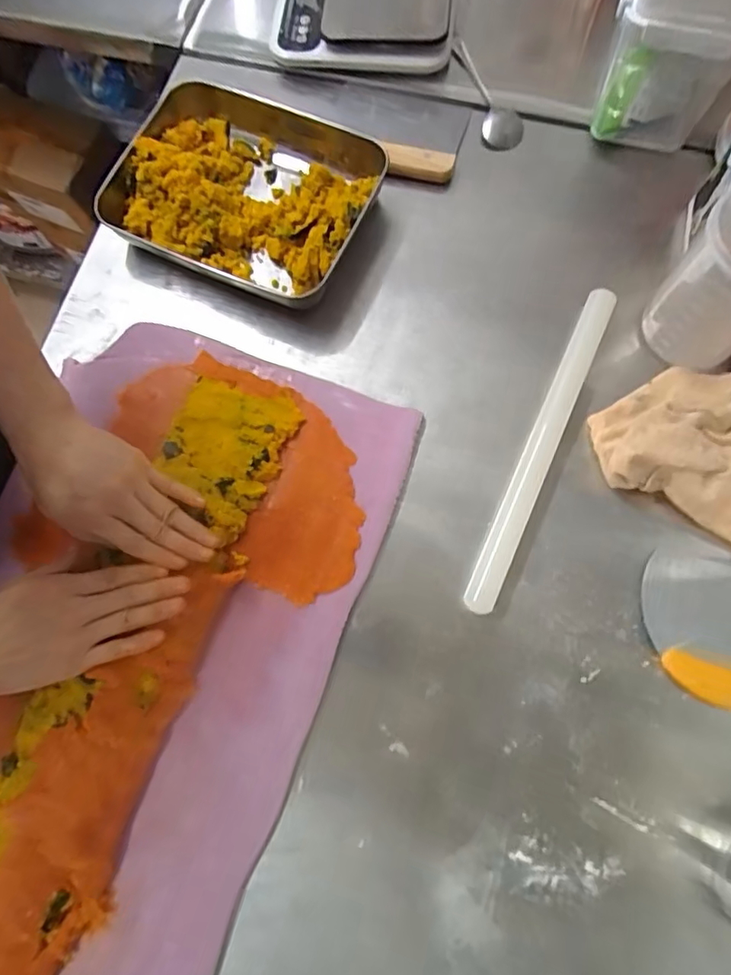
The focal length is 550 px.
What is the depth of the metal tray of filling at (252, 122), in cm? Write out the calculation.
Opposite edges: (128, 144), (355, 233)
Real span ~ 25.5 cm
Apparent span = sqrt((355 - 128)**2 + (233 - 144)**2) = 244 px
Depth = focal length * real span / apparent span = 550 * 25.5 / 244 = 57.5 cm
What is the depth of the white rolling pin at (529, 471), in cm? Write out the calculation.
Opposite edges: (603, 287), (472, 612)
Real span ~ 31.8 cm
Apparent span = sqrt((603 - 472)**2 + (612 - 287)**2) = 350 px
Depth = focal length * real span / apparent span = 550 * 31.8 / 350 = 50.0 cm
